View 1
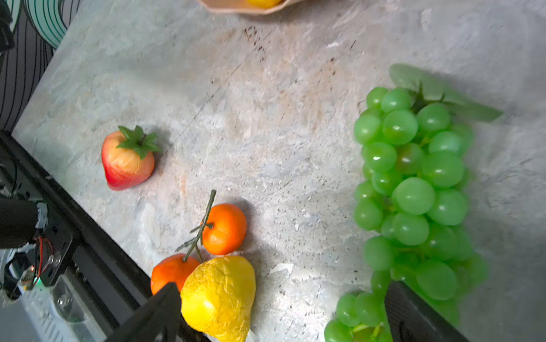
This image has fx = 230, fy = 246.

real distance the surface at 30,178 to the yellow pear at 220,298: 44.3 cm
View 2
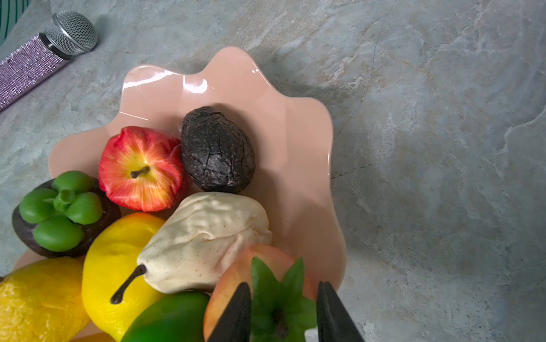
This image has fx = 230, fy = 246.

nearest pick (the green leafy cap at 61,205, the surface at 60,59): the green leafy cap at 61,205
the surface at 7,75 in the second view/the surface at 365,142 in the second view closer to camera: the surface at 365,142 in the second view
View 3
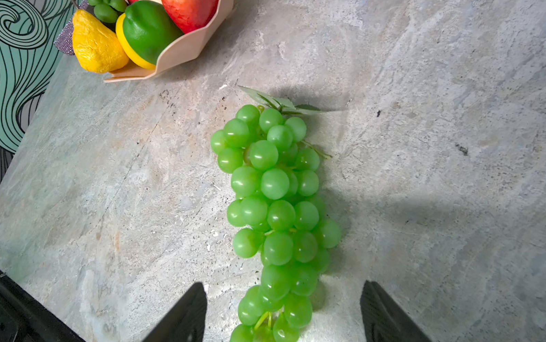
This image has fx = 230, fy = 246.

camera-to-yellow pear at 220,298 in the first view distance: 16.3 cm
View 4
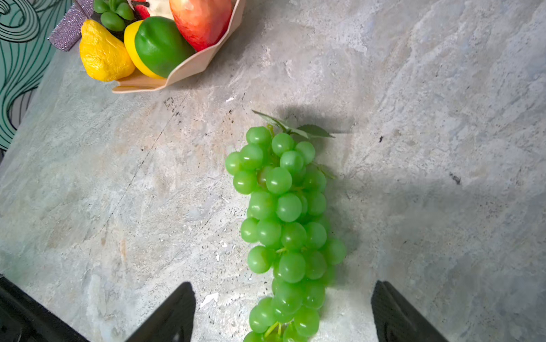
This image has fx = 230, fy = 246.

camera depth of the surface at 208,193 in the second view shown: 17.0 cm
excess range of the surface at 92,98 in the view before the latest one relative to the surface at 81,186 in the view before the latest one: 7.3 cm
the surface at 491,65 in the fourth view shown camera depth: 17.3 cm
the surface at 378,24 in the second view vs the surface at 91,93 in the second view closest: the surface at 378,24 in the second view
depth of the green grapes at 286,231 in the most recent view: 15.7 cm
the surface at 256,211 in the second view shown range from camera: 16.5 cm
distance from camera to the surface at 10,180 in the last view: 48.3 cm
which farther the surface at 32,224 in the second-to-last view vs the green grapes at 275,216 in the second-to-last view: the surface at 32,224 in the second-to-last view
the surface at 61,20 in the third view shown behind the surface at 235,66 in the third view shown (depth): 35.8 cm
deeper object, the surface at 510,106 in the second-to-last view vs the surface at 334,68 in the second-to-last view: the surface at 334,68 in the second-to-last view
